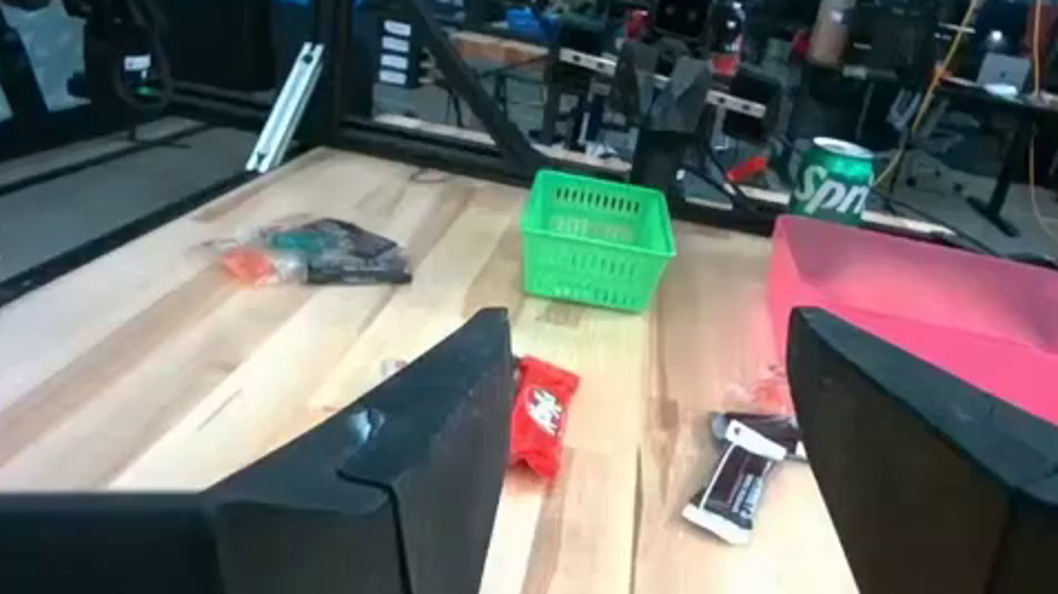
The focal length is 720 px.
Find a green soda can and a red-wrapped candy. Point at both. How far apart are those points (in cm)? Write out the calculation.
Green soda can: pixel (830, 193), depth ≈ 62.7 cm
Red-wrapped candy: pixel (548, 384), depth ≈ 40.9 cm
Offset across the image ≈ 25.7 cm
Depth offset = 62.7 - 40.9 = 21.8 cm
Distance = √(offset across the image² + depth offset²) = √(25.7² + 21.8²) = 33.7 cm
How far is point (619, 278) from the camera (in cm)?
51.8
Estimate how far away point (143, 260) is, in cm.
47.4
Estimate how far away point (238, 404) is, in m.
0.358
